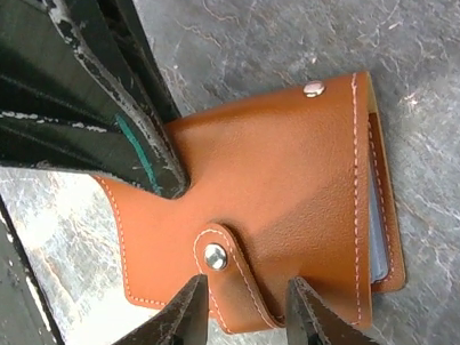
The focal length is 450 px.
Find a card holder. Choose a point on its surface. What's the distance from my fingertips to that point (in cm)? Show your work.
Where the fingertips would meet: pixel (245, 286), depth ~ 14.9 cm
Card holder: pixel (272, 211), depth ~ 14.7 cm
Ahead = object depth - fingertip depth = 14.7 - 14.9 = -0.2 cm
Right of the fingertips ~ 0.9 cm
Down from the fingertips ~ -2.5 cm
Distance = sqrt(ahead**2 + right**2 + down**2) = sqrt((-0.2)**2 + 0.9**2 + (-2.5)**2) = 2.7 cm
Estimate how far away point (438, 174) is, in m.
0.139
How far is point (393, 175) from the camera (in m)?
0.145
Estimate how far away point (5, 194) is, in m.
0.248
